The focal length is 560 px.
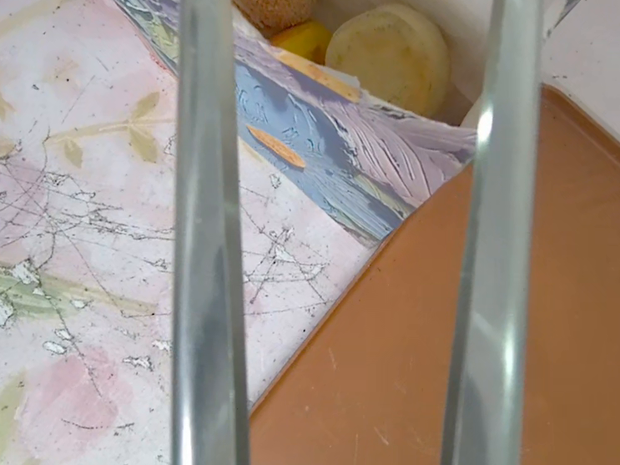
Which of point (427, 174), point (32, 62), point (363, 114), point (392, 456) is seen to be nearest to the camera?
point (363, 114)

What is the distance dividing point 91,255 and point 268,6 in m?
0.20

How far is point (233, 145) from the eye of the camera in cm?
7.8

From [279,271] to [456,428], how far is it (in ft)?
1.06

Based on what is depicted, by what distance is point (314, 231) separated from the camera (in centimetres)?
40.1

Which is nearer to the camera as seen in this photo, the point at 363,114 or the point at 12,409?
the point at 363,114

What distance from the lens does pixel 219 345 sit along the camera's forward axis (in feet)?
0.25

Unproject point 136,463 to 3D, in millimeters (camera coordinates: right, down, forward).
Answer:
(-112, 139, 383)

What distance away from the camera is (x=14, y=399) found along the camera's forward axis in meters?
0.39

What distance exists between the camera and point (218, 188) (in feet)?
0.25

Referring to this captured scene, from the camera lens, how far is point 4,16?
1.355 ft

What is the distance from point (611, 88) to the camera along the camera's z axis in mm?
416

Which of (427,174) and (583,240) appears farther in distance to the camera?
(583,240)

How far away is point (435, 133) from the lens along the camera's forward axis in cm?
14.9

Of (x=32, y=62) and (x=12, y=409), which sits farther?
(x=32, y=62)

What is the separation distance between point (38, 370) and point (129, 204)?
11.7 cm

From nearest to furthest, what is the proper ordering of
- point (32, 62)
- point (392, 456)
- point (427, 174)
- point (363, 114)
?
1. point (363, 114)
2. point (427, 174)
3. point (392, 456)
4. point (32, 62)

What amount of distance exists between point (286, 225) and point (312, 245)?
0.02 meters

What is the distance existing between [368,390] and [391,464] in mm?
46

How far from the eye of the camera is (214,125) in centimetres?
7.7

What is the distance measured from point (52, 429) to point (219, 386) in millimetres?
361

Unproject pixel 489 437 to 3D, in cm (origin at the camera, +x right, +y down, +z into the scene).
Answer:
(2.4, 2.5, 7.6)

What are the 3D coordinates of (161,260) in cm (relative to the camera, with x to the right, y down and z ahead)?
(-10.2, 1.6, 39.7)
